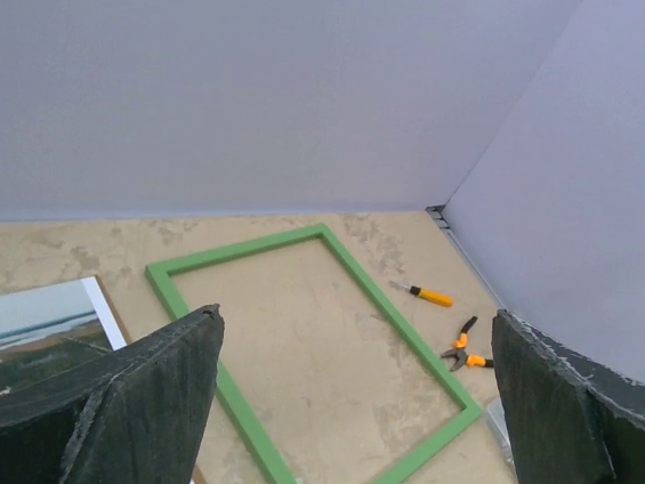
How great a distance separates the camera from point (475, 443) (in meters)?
0.710

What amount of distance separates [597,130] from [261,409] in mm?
730

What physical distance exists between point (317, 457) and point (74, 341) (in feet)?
1.073

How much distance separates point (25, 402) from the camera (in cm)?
8.4

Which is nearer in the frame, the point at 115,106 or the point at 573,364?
the point at 573,364

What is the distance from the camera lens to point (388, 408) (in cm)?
70.7

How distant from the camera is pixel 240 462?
58.8 centimetres

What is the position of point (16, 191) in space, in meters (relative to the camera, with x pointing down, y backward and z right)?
(-0.068, -0.709, -0.407)

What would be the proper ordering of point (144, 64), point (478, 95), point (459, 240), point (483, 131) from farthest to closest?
point (459, 240)
point (483, 131)
point (478, 95)
point (144, 64)

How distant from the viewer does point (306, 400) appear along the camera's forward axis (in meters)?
0.673

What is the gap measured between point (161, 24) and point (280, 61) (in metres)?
0.164

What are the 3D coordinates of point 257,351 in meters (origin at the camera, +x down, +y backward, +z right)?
(0.153, -0.705, -0.089)

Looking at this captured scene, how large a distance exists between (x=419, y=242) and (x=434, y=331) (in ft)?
0.760

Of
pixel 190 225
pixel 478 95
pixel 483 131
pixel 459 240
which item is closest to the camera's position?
pixel 190 225

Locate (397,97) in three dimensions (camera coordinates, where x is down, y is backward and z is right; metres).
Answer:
(-0.252, -0.845, 0.133)

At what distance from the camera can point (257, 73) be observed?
0.713m

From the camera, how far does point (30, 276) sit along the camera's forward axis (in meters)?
0.674

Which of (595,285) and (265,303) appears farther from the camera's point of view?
(595,285)

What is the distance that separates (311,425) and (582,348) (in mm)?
555

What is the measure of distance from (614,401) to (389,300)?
0.800m

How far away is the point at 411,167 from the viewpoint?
3.280 feet

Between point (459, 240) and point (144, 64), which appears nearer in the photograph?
point (144, 64)

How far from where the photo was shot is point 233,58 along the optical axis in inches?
26.91
